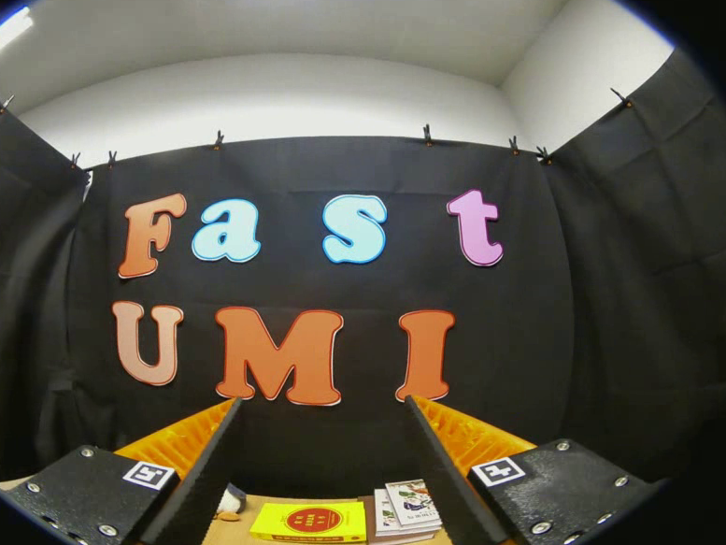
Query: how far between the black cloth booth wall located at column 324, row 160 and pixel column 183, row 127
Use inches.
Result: approx. 42.6 in
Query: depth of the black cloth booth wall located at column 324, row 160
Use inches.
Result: approx. 40.6 in
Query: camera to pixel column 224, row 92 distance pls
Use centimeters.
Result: approx. 149.6 cm
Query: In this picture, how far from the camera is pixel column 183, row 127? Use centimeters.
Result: approx. 137.4 cm
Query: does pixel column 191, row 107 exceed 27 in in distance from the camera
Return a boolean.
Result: true
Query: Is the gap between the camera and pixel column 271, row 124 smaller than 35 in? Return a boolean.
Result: false
